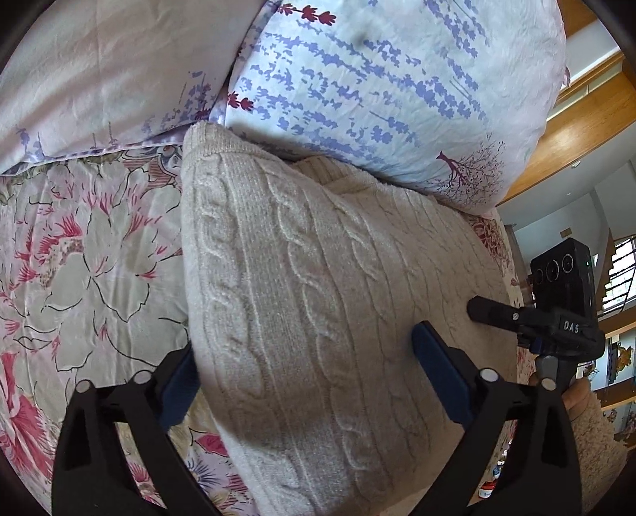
- lens-to-point (347, 328) distance: 0.093 m
- direct distance point (157, 318)–point (124, 159): 0.099 m
- z offset point (302, 131) from point (157, 318): 0.036 m
- point (486, 140) to point (347, 328) straight line: 0.200 m
- nearest pick (point (124, 159), point (486, 140)): point (124, 159)
- lens-to-point (347, 328) distance: 0.092 m
